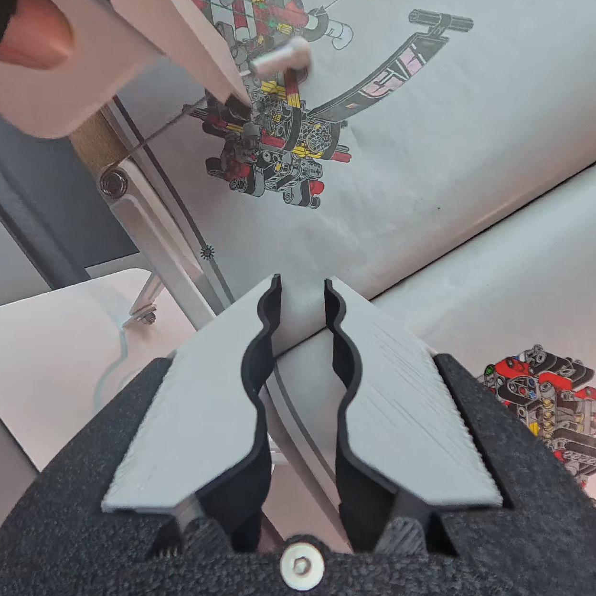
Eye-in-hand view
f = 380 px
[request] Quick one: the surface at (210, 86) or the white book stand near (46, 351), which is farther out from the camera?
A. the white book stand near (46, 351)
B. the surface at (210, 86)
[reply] A
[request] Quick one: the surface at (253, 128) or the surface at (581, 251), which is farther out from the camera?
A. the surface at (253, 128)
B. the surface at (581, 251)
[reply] A
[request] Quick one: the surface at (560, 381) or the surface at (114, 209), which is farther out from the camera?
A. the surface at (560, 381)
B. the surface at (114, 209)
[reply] B
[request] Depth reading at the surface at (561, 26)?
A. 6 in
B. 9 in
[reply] A
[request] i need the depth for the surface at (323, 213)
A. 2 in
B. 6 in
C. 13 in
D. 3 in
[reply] B
